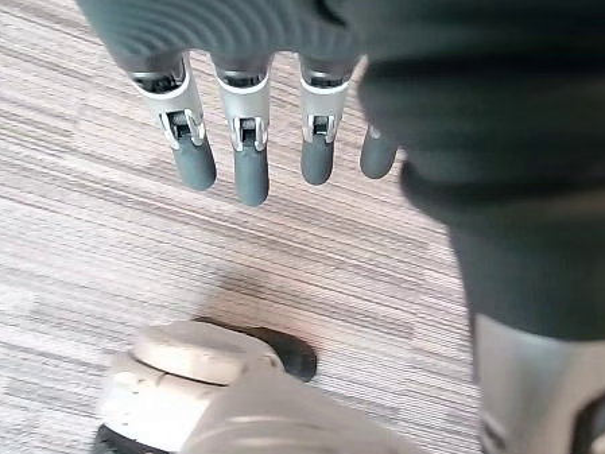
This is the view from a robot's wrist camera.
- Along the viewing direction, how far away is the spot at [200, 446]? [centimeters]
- 10.9 cm.
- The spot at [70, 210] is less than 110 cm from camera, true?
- Yes.
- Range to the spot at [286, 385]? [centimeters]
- 17.6 cm.
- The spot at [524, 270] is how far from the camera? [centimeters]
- 6.0 cm.
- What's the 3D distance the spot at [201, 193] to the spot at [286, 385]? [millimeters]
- 426 mm.
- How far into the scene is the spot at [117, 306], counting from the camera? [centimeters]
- 51.2 cm.
